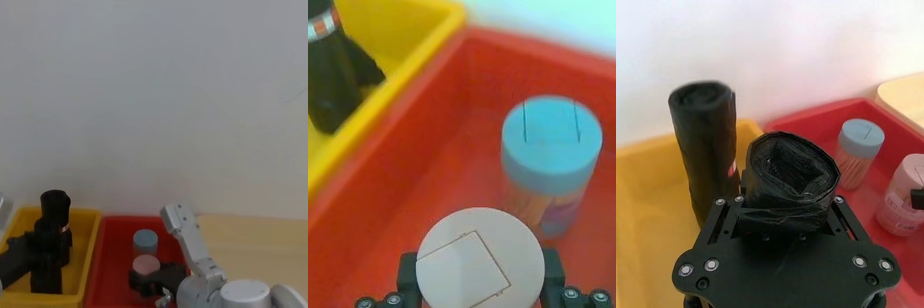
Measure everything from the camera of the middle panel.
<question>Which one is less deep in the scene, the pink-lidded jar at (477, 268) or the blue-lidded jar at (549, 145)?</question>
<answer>The pink-lidded jar</answer>
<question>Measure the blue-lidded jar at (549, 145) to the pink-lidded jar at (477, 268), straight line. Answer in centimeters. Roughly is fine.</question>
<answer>8 cm</answer>
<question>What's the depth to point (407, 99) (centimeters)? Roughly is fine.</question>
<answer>25 cm</answer>
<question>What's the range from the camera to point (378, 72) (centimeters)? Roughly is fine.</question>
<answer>32 cm</answer>
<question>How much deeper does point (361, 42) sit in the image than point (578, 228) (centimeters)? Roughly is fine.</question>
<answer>11 cm</answer>
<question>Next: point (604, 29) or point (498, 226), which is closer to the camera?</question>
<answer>Point (498, 226)</answer>
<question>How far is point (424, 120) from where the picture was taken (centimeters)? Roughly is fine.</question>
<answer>26 cm</answer>
